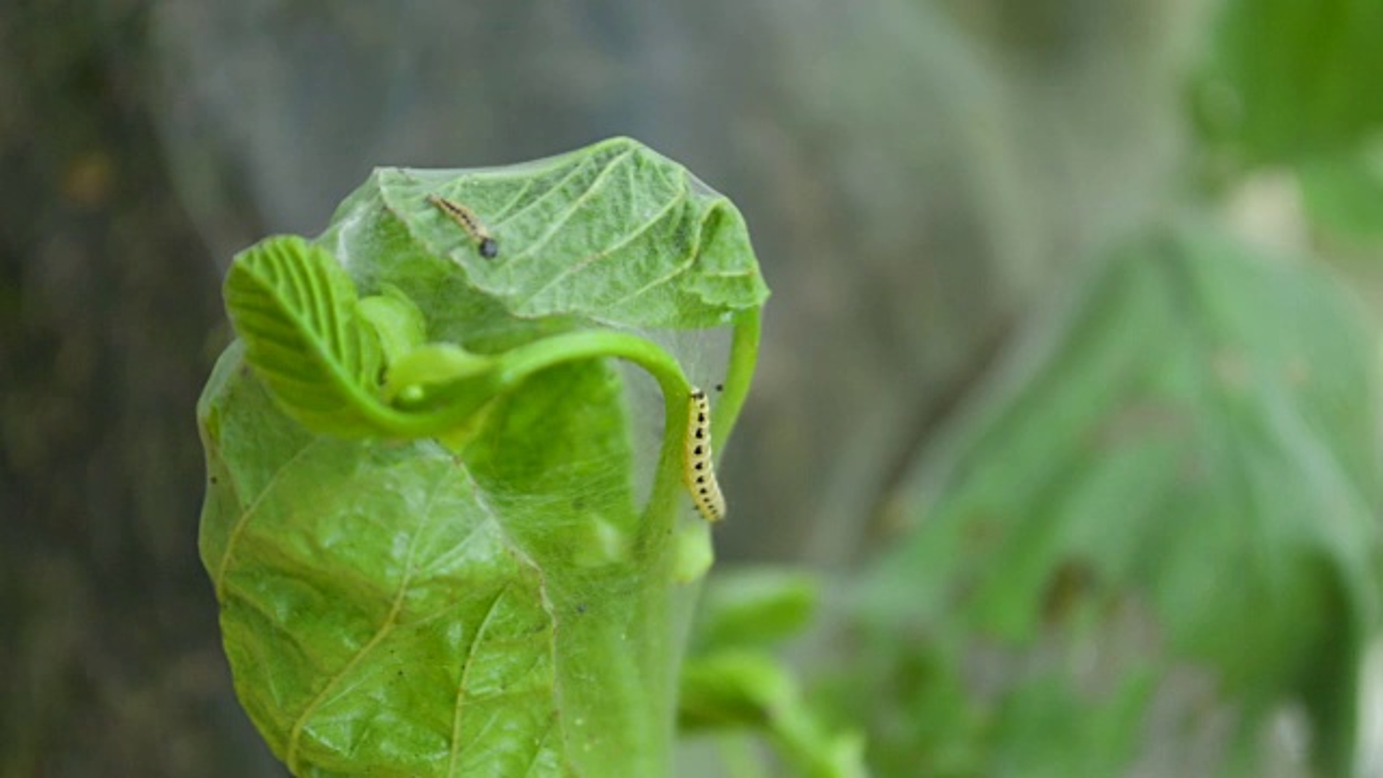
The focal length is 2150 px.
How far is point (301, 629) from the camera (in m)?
0.26
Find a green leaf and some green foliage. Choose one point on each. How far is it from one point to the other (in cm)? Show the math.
Green leaf: pixel (560, 243), depth ≈ 26.3 cm
Green foliage: pixel (305, 331), depth ≈ 23.7 cm
Gap across the image ≈ 2.9 cm
Depth gap = 26.3 − 23.7 = 2.6 cm
Distance = √(gap across the image² + depth gap²) = √(2.9² + 2.6²) = 3.9 cm
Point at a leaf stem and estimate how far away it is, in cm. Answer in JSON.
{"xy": [737, 377], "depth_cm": 28.8}
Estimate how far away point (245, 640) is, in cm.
26.8
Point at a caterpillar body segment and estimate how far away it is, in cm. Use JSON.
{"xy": [701, 459], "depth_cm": 28.0}
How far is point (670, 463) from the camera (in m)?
0.28
